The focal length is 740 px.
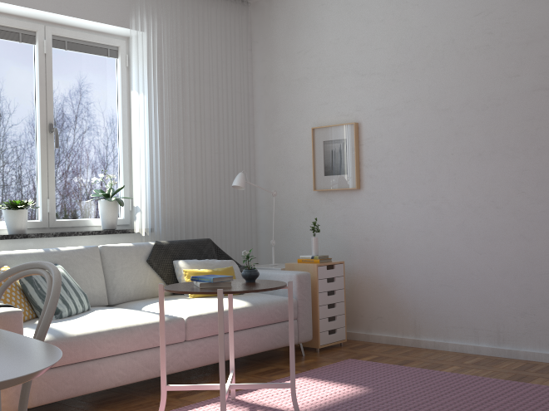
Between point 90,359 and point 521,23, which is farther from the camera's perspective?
point 521,23

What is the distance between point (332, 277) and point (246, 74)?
1949 millimetres

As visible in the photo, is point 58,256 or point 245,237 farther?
point 245,237

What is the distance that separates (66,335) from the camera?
3.78 m

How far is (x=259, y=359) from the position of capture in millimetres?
5204

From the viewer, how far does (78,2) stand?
519 cm

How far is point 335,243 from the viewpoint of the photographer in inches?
236

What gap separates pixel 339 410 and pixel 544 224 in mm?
2038

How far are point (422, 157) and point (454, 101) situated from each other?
47cm

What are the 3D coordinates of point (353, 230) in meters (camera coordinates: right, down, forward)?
(0.62, 0.20, 5.88)

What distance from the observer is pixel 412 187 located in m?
5.52

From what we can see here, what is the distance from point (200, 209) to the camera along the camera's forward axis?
19.5ft

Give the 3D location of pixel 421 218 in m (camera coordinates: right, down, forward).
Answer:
(1.08, 0.10, 5.48)

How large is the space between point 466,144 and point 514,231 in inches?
27.5

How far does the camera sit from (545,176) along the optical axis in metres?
4.88

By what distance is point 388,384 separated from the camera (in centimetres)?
434

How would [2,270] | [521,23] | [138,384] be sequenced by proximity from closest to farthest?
[2,270] < [138,384] < [521,23]

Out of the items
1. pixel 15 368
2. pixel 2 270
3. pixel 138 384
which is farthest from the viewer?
pixel 138 384

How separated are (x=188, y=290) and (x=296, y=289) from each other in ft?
5.81

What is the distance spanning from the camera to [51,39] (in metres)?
5.27

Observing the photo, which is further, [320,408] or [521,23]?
[521,23]

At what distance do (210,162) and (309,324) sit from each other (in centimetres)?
162

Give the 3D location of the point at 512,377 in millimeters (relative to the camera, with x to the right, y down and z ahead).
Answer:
(1432, 1035, 4480)
